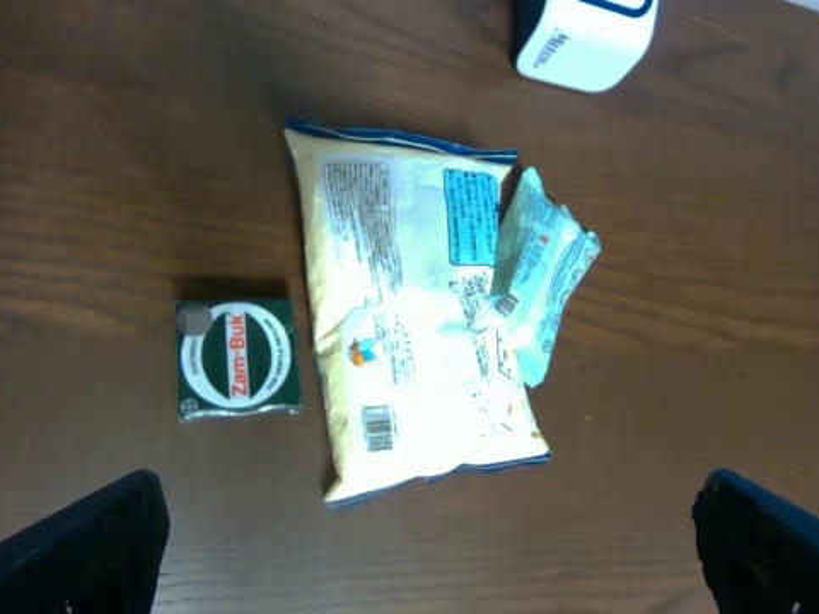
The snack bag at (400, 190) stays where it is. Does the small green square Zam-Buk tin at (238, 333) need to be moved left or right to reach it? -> right
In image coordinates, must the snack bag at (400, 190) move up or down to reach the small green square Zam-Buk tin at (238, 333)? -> down
